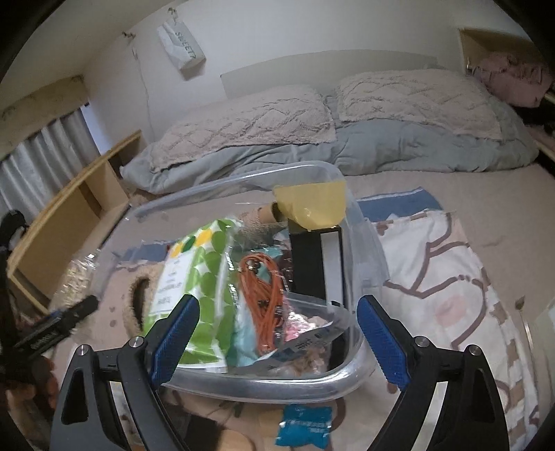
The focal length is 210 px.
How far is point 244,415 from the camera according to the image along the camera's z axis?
0.207 metres

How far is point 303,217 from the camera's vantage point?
181 millimetres

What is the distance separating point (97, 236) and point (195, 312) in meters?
0.941

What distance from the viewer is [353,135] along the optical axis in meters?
0.518

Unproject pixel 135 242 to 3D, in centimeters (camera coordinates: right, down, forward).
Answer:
(-24.4, 1.0, 30.8)

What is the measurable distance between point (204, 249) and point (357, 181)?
466 millimetres

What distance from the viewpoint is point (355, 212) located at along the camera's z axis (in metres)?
0.172

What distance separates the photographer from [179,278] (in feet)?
0.623

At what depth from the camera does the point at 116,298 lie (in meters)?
0.424

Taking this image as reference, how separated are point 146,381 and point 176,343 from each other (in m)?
0.030

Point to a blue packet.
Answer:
(305, 426)

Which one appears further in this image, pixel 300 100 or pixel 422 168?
pixel 300 100

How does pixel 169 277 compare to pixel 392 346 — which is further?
pixel 169 277

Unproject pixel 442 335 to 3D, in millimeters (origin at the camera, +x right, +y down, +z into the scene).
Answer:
(226, 137, 204)

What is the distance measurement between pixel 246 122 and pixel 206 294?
1.855 feet

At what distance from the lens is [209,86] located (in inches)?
29.64

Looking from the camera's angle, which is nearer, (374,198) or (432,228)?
(432,228)

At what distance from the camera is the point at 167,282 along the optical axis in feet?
0.654
